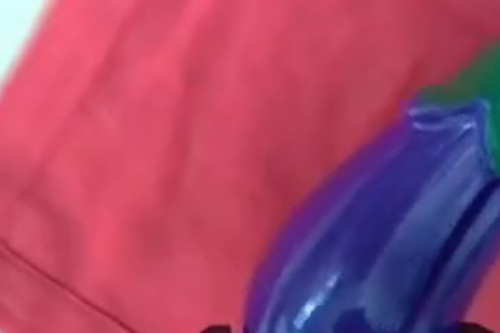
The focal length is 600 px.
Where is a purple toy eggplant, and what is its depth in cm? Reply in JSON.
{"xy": [370, 273], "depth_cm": 9.2}
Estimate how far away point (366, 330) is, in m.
0.093
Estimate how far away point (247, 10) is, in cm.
10.9
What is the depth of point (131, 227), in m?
0.117
